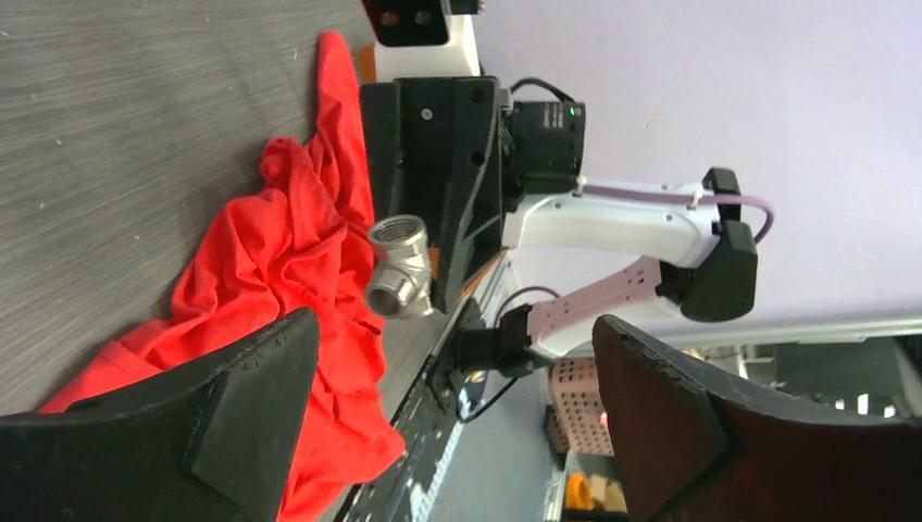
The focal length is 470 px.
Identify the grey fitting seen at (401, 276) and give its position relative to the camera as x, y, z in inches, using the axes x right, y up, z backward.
(-1.0, -0.2, -8.0)
